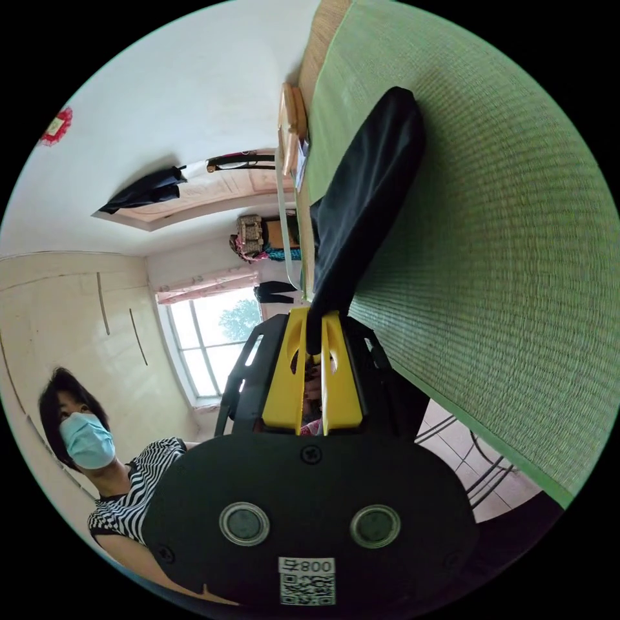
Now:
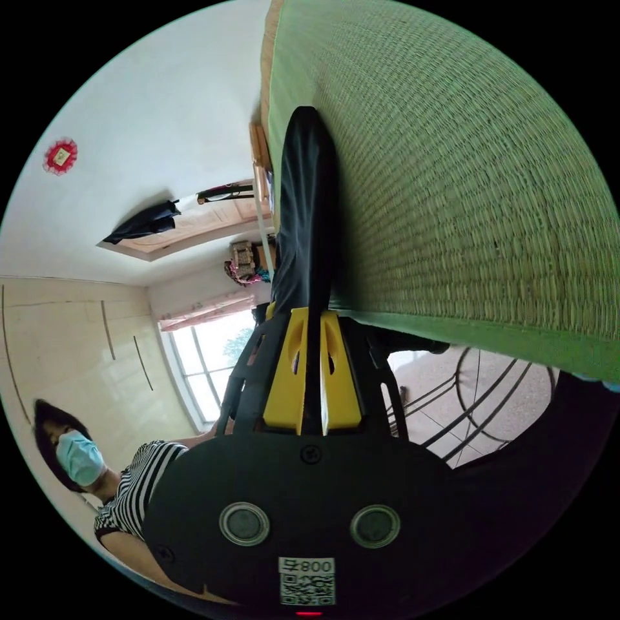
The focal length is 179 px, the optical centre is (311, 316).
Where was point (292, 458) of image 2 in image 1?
on the gripper
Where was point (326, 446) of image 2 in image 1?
on the gripper
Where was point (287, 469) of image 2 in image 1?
on the gripper
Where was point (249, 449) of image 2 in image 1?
on the gripper
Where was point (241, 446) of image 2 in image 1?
on the gripper
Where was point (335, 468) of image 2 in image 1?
on the gripper
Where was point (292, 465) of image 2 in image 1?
on the gripper
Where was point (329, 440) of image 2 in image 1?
on the gripper
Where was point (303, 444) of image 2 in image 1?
on the gripper
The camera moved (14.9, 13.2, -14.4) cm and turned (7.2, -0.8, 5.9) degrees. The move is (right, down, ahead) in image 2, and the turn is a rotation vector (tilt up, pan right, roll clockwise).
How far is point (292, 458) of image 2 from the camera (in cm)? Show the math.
In image 1: it moves with the camera, so can't triangulate
Depth ≈ 4.3 cm
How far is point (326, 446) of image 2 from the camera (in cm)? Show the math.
In image 1: it moves with the camera, so can't triangulate
Depth ≈ 4.6 cm
